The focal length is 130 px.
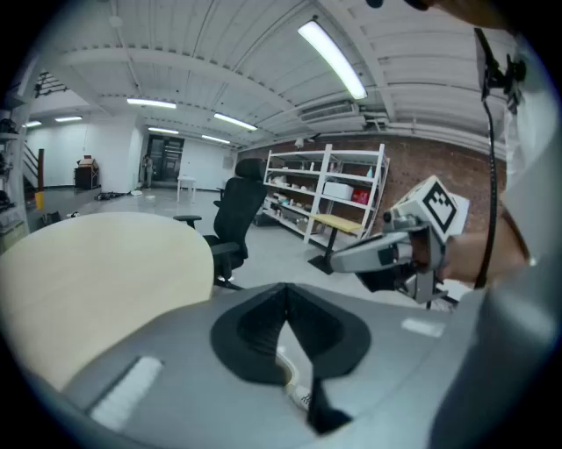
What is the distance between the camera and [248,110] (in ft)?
9.098

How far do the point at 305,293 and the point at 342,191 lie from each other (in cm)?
225.5

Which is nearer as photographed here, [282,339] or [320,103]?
[282,339]

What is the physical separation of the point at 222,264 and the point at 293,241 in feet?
6.198

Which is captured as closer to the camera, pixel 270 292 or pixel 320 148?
pixel 270 292

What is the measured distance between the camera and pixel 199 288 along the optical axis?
0.267 metres

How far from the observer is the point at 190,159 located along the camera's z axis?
514.5 centimetres

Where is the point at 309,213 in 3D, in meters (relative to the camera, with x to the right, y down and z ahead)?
(0.564, -0.101, 2.588)

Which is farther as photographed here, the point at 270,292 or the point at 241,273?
the point at 241,273

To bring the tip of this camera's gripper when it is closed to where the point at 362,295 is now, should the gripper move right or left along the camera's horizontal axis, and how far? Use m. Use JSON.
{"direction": "right", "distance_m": 0.952}

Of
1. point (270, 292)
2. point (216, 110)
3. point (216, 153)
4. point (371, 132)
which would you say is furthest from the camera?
point (216, 153)

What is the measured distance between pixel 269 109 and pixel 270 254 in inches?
129.77

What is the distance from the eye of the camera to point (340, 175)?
2.036m

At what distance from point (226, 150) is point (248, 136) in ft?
5.950

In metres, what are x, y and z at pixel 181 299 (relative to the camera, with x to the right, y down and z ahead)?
(-0.217, 0.177, 0.219)

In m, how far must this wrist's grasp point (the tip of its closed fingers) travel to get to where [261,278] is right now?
1.403

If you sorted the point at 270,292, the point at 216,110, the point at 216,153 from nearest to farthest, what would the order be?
the point at 270,292, the point at 216,110, the point at 216,153

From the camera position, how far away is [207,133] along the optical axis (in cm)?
428.8

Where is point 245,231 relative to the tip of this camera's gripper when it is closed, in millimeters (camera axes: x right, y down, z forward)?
(-258, 40, 787)

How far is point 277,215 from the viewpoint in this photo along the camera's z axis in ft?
11.385

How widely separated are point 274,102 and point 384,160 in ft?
7.470

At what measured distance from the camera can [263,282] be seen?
1297 mm

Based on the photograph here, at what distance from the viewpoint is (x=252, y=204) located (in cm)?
88.4

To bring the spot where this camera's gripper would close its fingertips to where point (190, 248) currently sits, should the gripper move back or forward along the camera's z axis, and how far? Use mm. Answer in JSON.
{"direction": "forward", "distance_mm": 298}

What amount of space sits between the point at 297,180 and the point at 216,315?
3.596 meters

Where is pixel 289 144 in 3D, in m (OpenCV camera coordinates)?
(0.248, -2.287, 3.727)

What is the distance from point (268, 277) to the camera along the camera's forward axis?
4.569 feet
